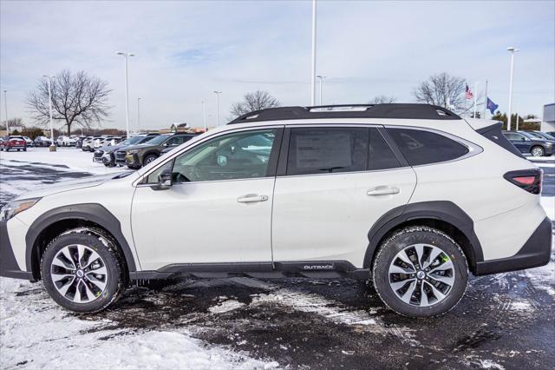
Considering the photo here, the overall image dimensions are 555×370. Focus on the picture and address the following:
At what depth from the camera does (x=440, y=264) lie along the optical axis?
3605 millimetres

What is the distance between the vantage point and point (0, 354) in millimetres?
3061

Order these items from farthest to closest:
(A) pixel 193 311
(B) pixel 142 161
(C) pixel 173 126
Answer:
(C) pixel 173 126, (B) pixel 142 161, (A) pixel 193 311

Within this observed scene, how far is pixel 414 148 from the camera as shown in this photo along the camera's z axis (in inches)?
147

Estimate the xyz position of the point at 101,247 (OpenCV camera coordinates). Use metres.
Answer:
(-1.55, 0.55, 3.75)

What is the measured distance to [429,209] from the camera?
3.55 m

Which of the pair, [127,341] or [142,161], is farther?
[142,161]

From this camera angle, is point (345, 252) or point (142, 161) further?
point (142, 161)

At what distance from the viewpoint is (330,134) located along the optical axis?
12.4 feet

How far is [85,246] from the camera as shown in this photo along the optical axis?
3764 millimetres

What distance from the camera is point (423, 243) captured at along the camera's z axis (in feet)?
11.8

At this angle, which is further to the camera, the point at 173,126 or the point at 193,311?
the point at 173,126

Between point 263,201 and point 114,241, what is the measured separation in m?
1.42

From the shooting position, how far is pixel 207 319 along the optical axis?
12.1ft

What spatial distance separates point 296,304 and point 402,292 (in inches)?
38.7

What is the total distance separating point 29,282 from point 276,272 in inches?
111

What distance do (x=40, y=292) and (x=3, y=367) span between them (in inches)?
60.5

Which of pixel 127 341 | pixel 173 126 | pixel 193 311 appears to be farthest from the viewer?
pixel 173 126

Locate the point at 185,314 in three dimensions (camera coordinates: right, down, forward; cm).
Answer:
(-82, 115, 378)

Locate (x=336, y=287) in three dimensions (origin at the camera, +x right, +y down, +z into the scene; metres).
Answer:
(0.61, 1.07, 4.45)

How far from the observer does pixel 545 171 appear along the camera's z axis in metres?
16.9

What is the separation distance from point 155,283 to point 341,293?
6.54 ft

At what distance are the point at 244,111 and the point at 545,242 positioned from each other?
198ft
